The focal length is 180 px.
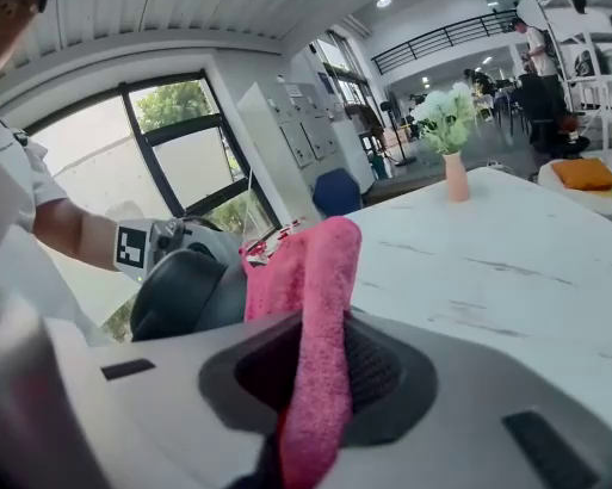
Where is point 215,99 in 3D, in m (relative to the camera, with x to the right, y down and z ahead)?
(-1.092, -1.620, 1.567)

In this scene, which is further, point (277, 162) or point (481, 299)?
point (277, 162)

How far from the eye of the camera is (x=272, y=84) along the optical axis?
130.7 cm

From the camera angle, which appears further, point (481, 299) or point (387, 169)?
point (387, 169)

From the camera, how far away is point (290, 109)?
1461 millimetres

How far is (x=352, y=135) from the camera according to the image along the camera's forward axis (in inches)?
85.80

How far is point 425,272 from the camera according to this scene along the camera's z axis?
0.278 m

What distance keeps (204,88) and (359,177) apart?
90.15 inches

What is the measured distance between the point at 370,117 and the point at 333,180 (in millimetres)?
2628

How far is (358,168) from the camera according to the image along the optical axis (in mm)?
2244

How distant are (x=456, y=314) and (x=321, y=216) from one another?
1601mm

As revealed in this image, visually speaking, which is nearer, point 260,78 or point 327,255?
point 327,255

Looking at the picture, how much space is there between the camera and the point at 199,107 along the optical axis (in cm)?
157.4

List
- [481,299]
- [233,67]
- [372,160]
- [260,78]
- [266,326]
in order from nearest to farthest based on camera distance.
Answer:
[266,326] → [481,299] → [233,67] → [260,78] → [372,160]

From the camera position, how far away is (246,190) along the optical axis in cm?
201.9

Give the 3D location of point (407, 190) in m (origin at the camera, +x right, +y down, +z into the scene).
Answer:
(1.232, -0.639, 1.911)

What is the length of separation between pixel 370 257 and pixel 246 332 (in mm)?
358

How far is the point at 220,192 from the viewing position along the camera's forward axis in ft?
5.928

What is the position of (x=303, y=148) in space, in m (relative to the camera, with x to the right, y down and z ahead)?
(-0.034, -0.926, 1.584)

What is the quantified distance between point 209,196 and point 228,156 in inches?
23.76

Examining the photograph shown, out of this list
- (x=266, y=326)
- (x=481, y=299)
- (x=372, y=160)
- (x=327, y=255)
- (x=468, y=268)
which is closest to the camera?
(x=266, y=326)

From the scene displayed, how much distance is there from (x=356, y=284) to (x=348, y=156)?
7.176ft

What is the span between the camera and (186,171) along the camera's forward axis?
164.3 centimetres
